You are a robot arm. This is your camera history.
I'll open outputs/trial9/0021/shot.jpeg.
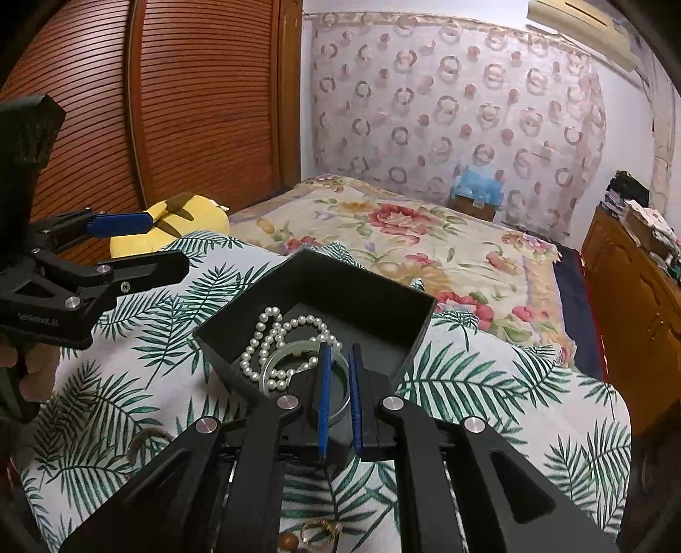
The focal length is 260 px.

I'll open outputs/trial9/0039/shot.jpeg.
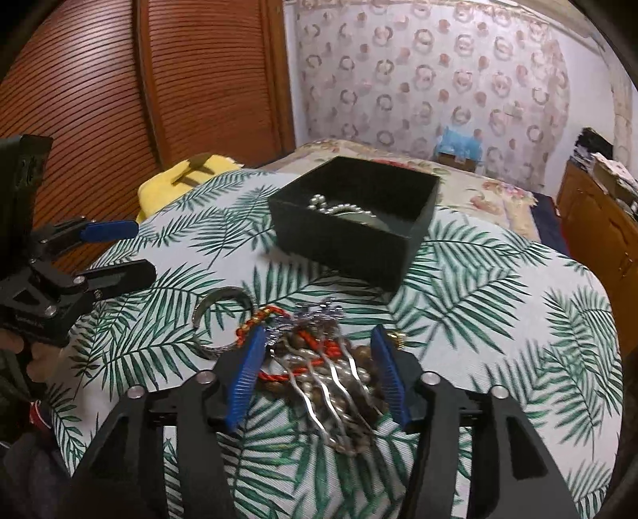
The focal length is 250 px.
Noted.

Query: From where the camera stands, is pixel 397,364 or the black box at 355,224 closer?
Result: Pixel 397,364.
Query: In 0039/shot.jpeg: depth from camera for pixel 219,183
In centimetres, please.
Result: About 40.4cm.
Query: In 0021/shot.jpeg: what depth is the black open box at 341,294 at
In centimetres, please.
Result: About 23.4cm.
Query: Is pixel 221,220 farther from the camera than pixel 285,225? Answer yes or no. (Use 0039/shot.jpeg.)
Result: Yes.
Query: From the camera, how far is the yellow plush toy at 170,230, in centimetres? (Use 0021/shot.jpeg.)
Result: About 57.1cm.
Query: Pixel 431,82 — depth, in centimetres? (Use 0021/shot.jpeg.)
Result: About 134.4cm.
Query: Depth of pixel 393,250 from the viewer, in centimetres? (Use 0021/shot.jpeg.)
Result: About 87.9cm.
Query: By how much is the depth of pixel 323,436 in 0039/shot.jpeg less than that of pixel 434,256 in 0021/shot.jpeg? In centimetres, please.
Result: 75.0cm.
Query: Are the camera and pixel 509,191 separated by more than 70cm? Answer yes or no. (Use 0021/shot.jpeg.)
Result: Yes.
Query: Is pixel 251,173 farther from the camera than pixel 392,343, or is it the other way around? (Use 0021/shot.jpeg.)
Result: Pixel 251,173.
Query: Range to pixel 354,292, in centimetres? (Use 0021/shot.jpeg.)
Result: About 22.4cm.
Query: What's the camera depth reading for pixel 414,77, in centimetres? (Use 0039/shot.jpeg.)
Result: About 135.9cm.
